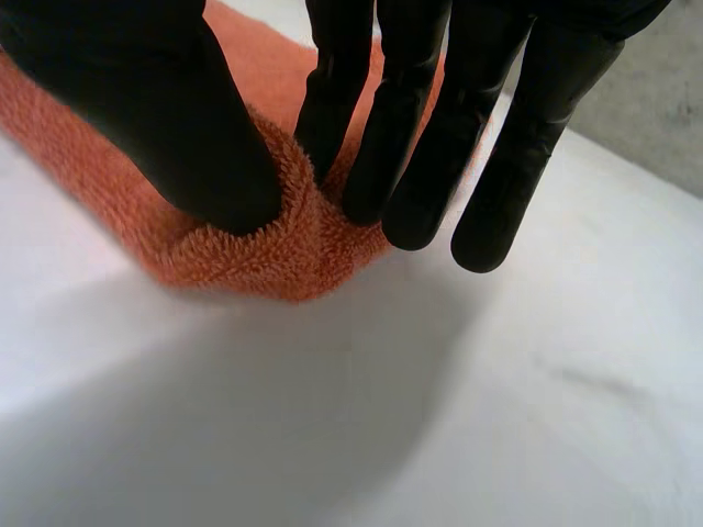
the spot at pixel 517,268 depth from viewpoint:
196 millimetres
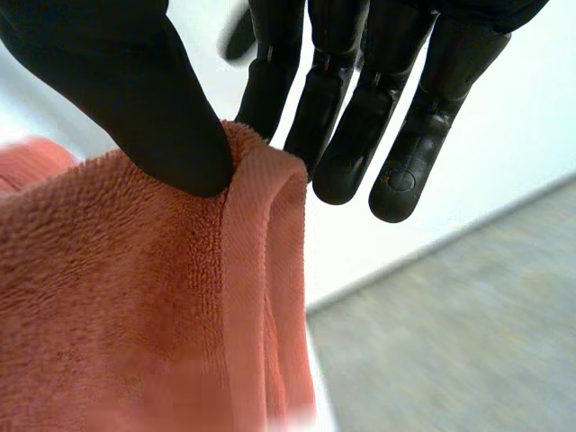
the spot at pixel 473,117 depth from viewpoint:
668 millimetres
